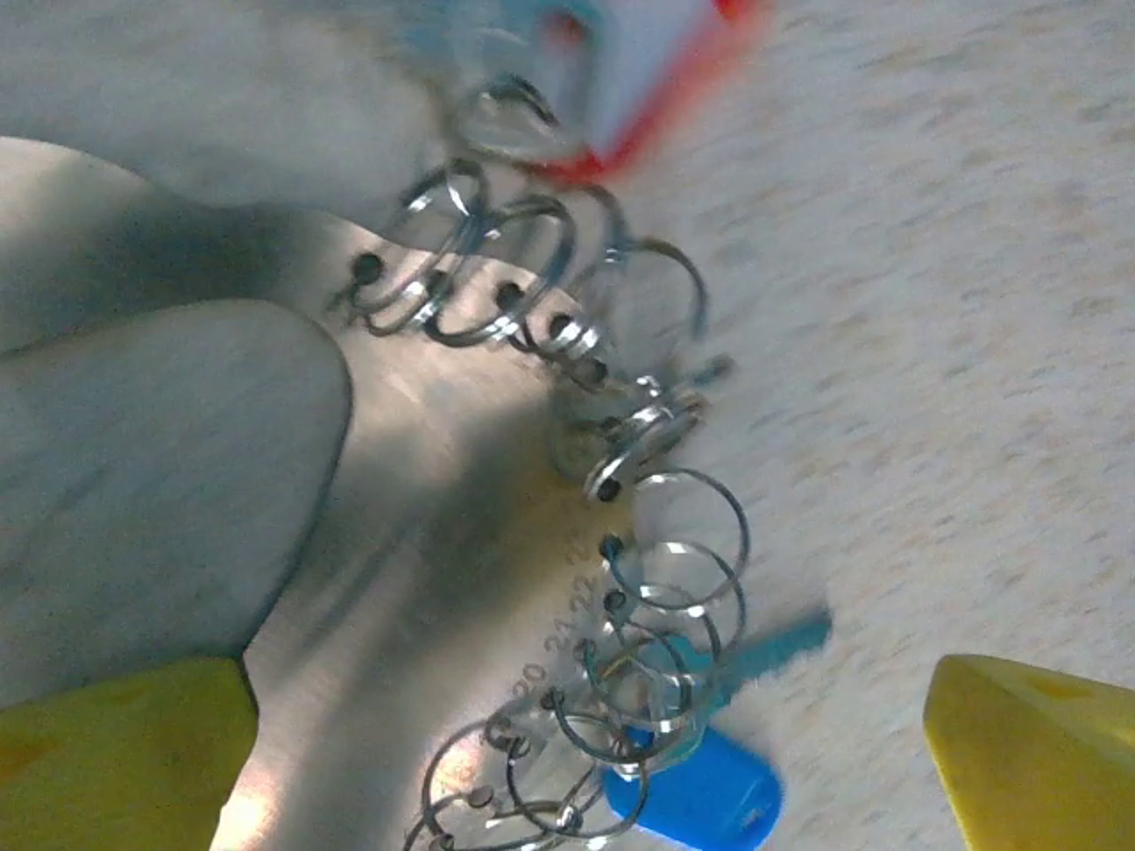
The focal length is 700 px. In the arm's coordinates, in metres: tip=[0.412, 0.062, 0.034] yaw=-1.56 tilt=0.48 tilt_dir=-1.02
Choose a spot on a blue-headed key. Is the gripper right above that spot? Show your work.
Blue-headed key: pixel (701, 795)
Where the gripper would land: (524, 619)
Error right in the image ≈ 0.036 m
Error up in the image ≈ -0.045 m
Image right, in the arm's axes = (cos(yaw), sin(yaw)) = (cos(-1.56), sin(-1.56)) = (0.011, -1.000)
Image up, in the arm's axes = (-sin(yaw), cos(yaw)) = (1.000, 0.011)
Move = error right × image right + error up × image up = 0.036 × (0.011, -1.000) + (-0.045) × (1.000, 0.011) = (-0.045, -0.036) m
Target = tip + move = (0.412, 0.062) + (-0.045, -0.036) = (0.367, 0.026) m
Length of the move = √((-0.045)² + (-0.036)²) = 0.058 m
Lined up (within 0.02 m)? 0.058 ≥ 0.02, so no
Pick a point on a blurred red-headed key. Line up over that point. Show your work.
Blurred red-headed key: pixel (660, 73)
Where the gripper would land: (524, 619)
Error right in the image ≈ 0.022 m
Error up in the image ≈ 0.084 m
Image right, in the arm's axes = (cos(yaw), sin(yaw)) = (cos(-1.56), sin(-1.56)) = (0.011, -1.000)
Image up, in the arm's axes = (-sin(yaw), cos(yaw)) = (1.000, 0.011)
Move = error right × image right + error up × image up = 0.022 × (0.011, -1.000) + 0.084 × (1.000, 0.011) = (0.084, -0.021) m
Target = tip + move = (0.412, 0.062) + (0.084, -0.021) = (0.496, 0.041) m
Length of the move = √(0.084² + (-0.021)²) = 0.087 m
Lined up before moving (within 0.02 m)? 0.087 ≥ 0.02, so no
